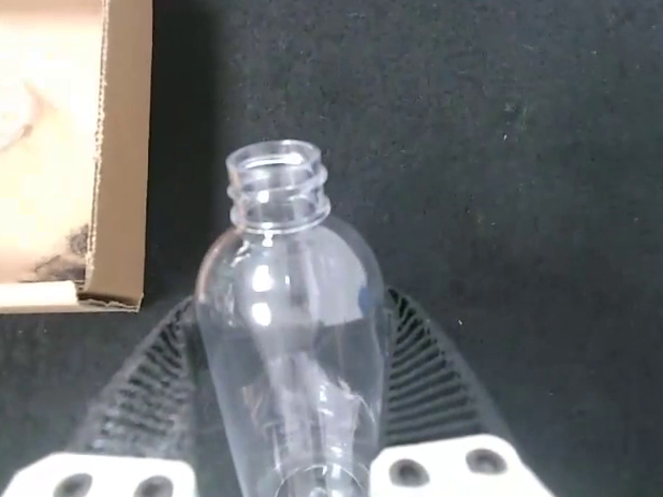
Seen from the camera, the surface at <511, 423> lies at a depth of 184 mm.
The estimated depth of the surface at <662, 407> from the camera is 185 mm.
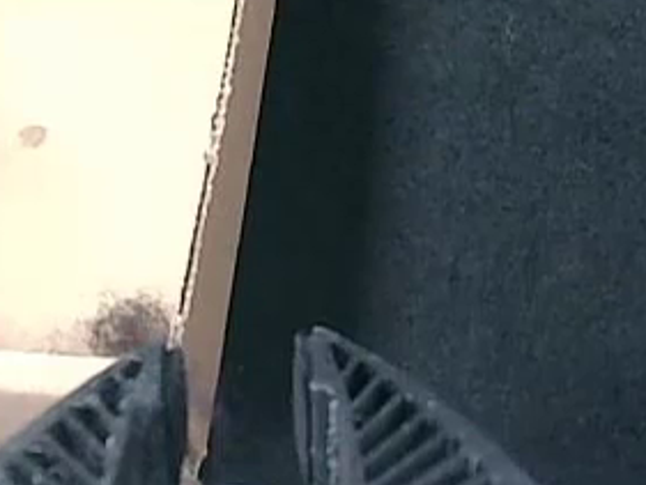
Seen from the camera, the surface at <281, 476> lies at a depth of 202 mm.
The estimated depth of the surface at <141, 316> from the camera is 215 mm.
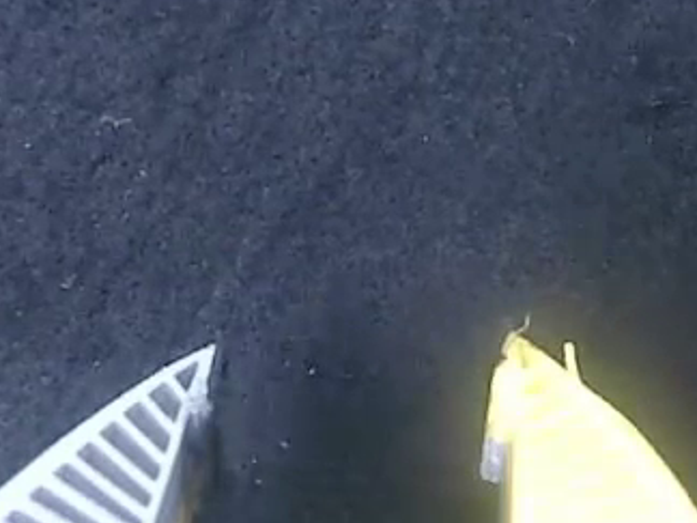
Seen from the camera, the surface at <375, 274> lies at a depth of 172 mm.
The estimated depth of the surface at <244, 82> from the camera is 174 mm.
